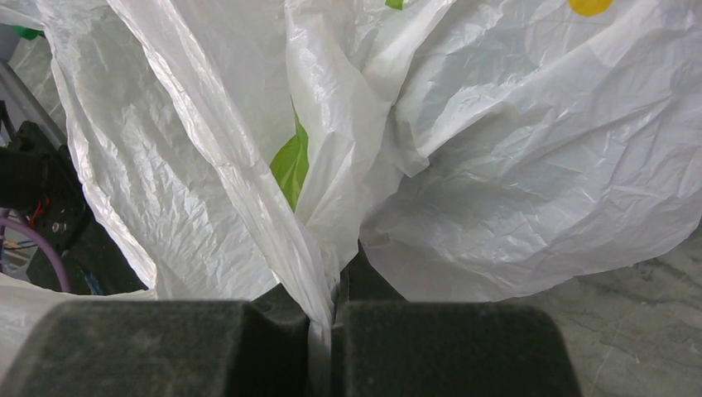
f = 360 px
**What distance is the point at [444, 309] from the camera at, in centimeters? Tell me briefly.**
Around 3.3 cm.

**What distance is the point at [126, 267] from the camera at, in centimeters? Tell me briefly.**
Around 32.0 cm.

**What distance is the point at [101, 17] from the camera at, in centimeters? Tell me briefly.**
Around 23.3 cm.

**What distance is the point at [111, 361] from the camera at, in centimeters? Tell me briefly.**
Around 3.0 cm.

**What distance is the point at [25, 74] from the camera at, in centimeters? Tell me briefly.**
Around 48.7 cm.

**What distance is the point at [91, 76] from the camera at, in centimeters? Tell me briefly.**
Around 22.9 cm.

